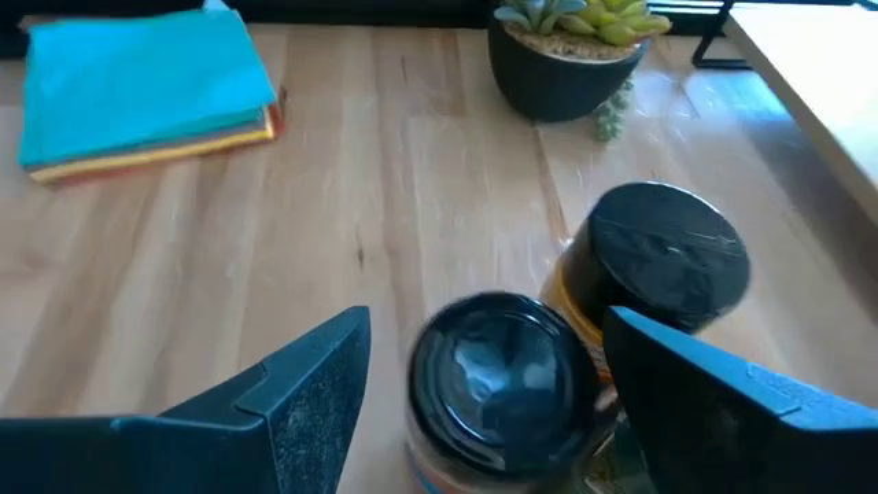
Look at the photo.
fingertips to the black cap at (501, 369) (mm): 12
